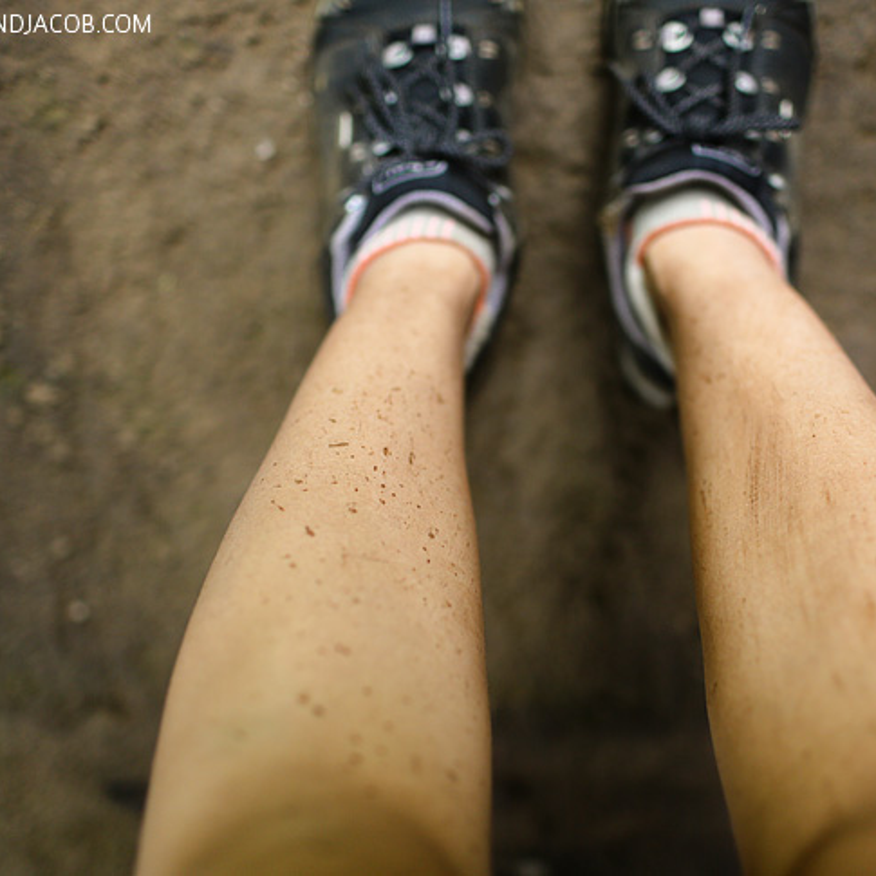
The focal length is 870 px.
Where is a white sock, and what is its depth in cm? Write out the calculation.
Location: (681, 217)
Edge pixels: (629, 302), (725, 197)
Size in pixels = √((725 - 629)² + (302 - 197)²) = 142 px
True size ≈ 7.0 cm
Distance = focal length · true size / size in pixels = 870 · 7.0 / 142 = 42.9 cm
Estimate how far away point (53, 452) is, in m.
0.49
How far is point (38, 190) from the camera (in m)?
0.48
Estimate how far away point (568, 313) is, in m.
0.49
